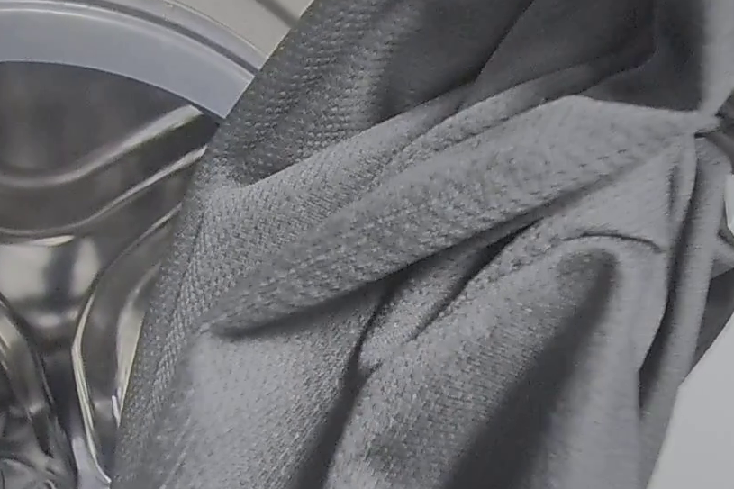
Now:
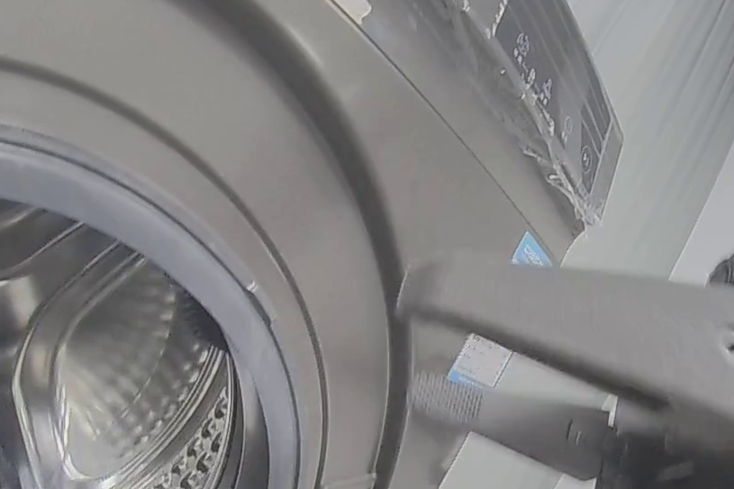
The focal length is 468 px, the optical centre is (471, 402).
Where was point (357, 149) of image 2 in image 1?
hidden
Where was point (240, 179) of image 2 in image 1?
hidden
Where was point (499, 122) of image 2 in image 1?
hidden
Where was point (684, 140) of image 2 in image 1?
hidden
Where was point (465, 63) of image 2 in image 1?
hidden
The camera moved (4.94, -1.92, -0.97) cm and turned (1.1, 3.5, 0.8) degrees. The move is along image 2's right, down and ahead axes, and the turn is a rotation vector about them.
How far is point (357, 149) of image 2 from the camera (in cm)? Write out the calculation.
In image 1: hidden, so can't triangulate
Depth ~ 18.1 cm
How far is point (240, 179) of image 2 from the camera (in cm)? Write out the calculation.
In image 1: hidden, so can't triangulate
Depth ~ 16.2 cm
